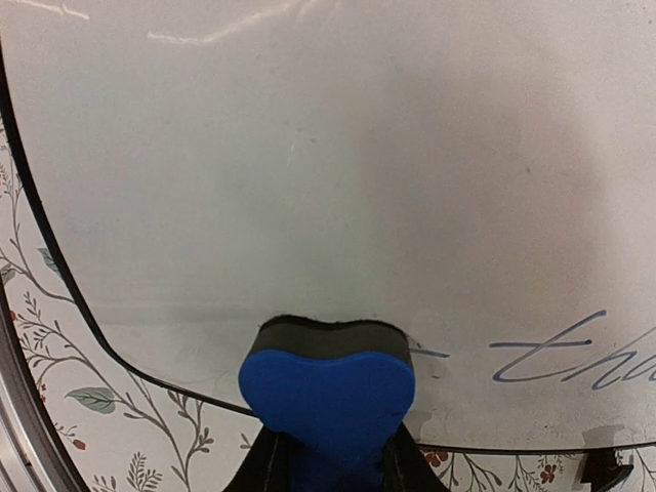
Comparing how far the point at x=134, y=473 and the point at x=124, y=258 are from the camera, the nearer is the point at x=124, y=258.
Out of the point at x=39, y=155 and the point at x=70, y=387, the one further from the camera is the point at x=70, y=387.
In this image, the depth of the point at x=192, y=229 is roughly 0.073 m.
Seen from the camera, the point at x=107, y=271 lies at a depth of 0.088 m.
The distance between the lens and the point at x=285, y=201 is 0.065 m.
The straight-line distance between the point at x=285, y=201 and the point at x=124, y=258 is 0.052 m.
